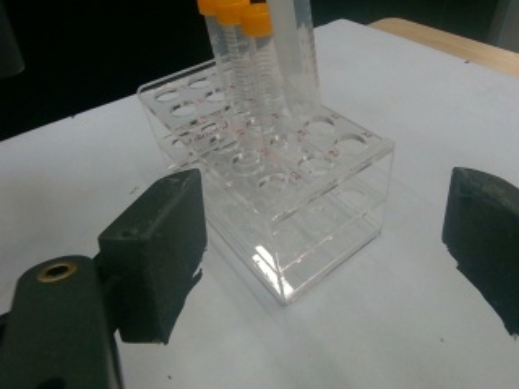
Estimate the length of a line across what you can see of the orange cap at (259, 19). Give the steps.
True size ≈ 1.5 cm
Edge pixels: (243, 22), (270, 18)
Size in pixels = √((270 - 243)² + (22 - 18)²) = 27 px
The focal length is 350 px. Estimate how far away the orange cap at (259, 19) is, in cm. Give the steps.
Depth = focal length × true size / size in pixels = 350 × 1.5 / 27 = 19.4 cm
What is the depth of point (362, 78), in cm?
37.4
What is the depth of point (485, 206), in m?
0.085
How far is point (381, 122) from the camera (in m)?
0.316
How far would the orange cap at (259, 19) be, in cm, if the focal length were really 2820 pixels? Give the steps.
Depth = focal length × true size / size in pixels = 2820 × 1.5 / 27 = 156.7 cm
